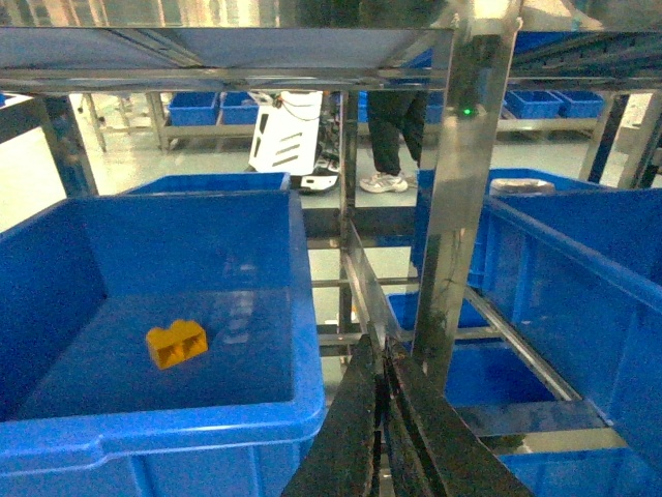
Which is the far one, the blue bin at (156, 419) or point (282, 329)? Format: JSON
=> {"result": "point (282, 329)"}
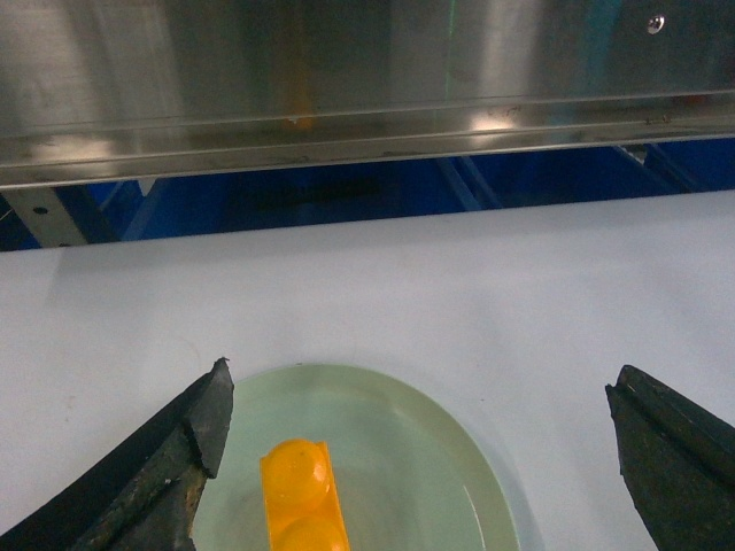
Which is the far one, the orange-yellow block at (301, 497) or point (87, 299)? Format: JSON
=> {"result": "point (87, 299)"}
